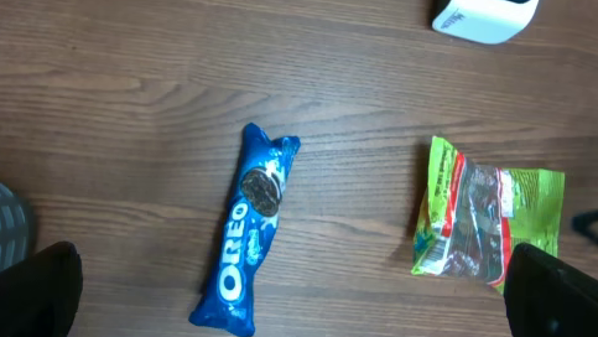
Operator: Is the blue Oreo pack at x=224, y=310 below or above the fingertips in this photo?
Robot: below
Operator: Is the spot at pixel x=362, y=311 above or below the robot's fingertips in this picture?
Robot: below
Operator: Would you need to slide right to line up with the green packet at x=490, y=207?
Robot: yes
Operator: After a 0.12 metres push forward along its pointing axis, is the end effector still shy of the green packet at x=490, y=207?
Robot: yes
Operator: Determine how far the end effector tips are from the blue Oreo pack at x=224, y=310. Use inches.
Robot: 11.8 inches
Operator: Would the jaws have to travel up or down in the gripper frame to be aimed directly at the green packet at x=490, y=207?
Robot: down
